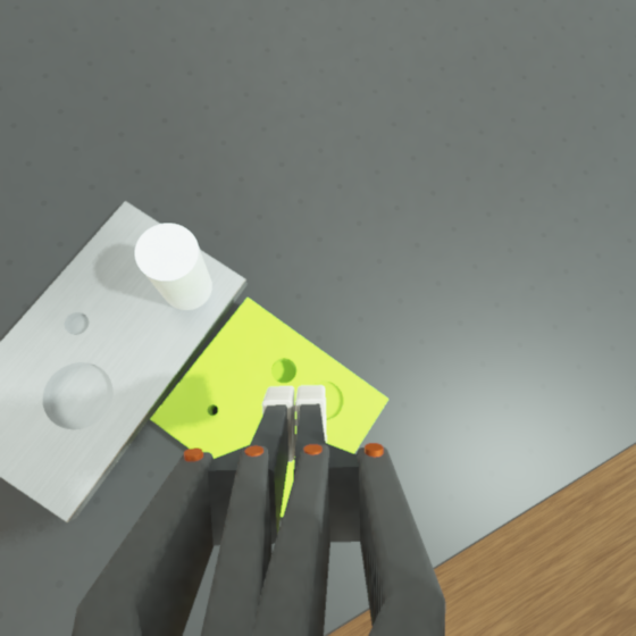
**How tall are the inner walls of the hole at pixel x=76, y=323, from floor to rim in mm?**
8

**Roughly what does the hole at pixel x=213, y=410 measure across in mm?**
6

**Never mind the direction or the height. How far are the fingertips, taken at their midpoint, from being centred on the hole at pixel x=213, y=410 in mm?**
40

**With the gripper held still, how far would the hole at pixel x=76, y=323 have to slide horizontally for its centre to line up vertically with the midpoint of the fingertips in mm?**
130

